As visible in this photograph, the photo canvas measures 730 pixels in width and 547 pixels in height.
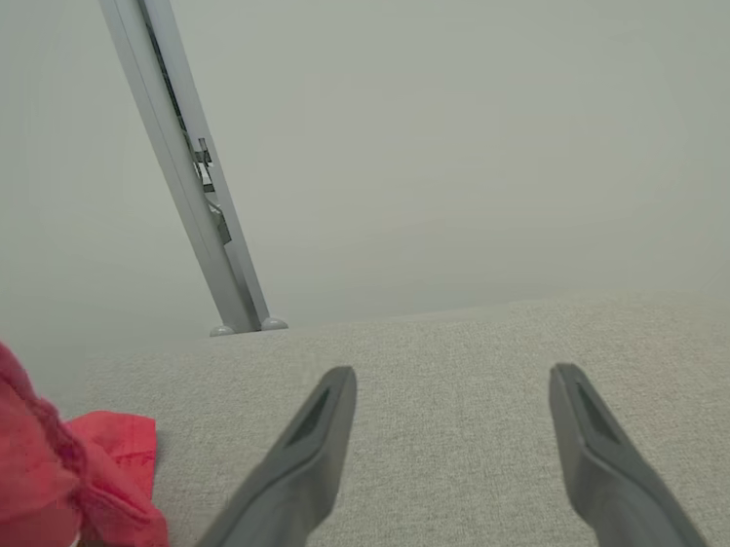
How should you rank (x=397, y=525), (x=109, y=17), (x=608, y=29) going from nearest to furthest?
1. (x=397, y=525)
2. (x=608, y=29)
3. (x=109, y=17)

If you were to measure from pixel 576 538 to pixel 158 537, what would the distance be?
18.6 cm

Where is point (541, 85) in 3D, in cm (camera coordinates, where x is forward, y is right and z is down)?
(58.7, 21.3, -22.8)

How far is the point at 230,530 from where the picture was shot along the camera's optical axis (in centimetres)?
6.6

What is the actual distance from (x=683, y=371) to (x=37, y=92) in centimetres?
75.7

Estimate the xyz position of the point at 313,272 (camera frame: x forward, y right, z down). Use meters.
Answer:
(0.727, -0.073, -0.001)

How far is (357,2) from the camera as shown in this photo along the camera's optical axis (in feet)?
1.926

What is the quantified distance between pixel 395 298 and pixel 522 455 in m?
0.494

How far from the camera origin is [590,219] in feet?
2.089

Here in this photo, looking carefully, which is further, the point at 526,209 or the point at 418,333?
the point at 526,209

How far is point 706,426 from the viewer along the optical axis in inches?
9.14

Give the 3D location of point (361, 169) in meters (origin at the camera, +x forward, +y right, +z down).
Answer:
(0.659, -0.003, -0.134)

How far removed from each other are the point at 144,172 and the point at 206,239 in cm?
10.8

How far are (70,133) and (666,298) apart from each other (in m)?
0.710

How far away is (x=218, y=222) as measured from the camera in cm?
72.2

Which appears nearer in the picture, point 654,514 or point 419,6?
point 654,514

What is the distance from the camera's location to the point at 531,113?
600 millimetres

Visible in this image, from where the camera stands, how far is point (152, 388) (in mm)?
375

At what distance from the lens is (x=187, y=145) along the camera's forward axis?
0.684 m

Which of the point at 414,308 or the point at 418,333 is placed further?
the point at 414,308

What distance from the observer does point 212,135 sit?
26.37 inches

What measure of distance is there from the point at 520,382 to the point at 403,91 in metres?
0.433

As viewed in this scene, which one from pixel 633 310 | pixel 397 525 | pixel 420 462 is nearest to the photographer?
pixel 397 525
